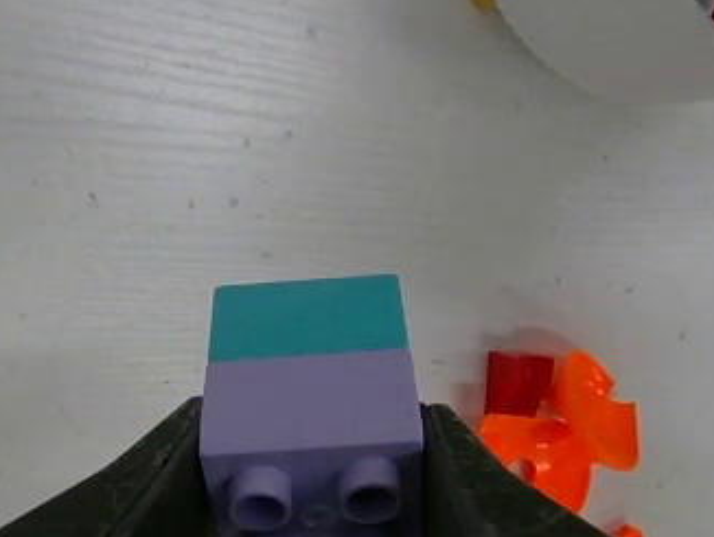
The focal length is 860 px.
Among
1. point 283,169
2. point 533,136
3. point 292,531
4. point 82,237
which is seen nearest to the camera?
point 292,531

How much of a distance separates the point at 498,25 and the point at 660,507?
0.207m

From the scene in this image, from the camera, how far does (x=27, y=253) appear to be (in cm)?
25.3

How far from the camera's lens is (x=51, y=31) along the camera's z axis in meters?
0.254

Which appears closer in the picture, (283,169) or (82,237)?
(82,237)

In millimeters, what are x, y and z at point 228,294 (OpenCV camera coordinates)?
(-22, 5, 147)

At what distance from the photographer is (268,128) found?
0.921 ft

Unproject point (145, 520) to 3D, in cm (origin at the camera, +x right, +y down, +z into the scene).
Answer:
(-2.3, 2.7, 9.1)

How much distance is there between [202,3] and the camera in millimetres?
271

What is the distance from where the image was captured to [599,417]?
12.50 inches

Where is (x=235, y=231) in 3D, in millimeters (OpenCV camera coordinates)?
(-39, -12, 278)

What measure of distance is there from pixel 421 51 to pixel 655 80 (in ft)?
0.261

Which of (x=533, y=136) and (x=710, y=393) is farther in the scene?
(x=710, y=393)

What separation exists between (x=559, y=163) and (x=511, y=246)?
37 millimetres

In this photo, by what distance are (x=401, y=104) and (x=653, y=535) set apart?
208 mm

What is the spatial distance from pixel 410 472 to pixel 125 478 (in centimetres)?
4.1

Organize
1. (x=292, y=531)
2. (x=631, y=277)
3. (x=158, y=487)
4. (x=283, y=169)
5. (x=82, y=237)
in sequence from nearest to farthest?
(x=158, y=487), (x=292, y=531), (x=82, y=237), (x=283, y=169), (x=631, y=277)

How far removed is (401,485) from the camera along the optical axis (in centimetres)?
12.4

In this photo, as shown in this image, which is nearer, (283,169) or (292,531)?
(292,531)

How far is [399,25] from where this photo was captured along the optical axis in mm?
298

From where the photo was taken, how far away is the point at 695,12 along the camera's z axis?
229 mm

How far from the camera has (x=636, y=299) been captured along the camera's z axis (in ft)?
1.130

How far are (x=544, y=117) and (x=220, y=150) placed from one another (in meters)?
0.125
